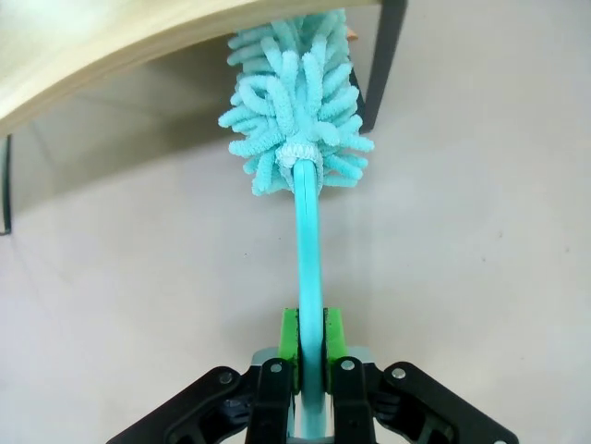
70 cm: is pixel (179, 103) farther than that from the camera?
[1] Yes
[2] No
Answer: [2] No
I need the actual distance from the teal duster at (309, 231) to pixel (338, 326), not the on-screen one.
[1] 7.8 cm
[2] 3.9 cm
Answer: [2] 3.9 cm
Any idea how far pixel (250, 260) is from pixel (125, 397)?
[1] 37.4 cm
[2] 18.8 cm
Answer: [2] 18.8 cm
